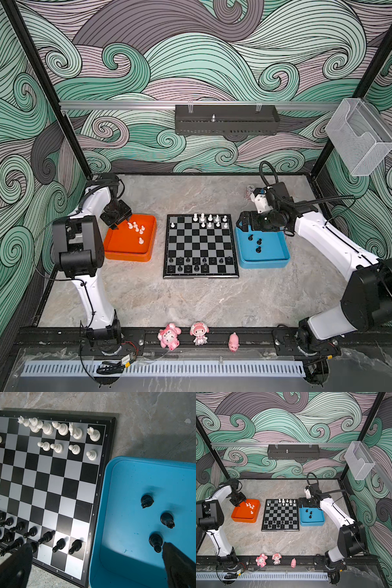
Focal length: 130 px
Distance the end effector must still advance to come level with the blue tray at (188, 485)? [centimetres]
Looks like 10.7 centimetres.
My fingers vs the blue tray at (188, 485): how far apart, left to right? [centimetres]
I'd say 13.9 centimetres right.
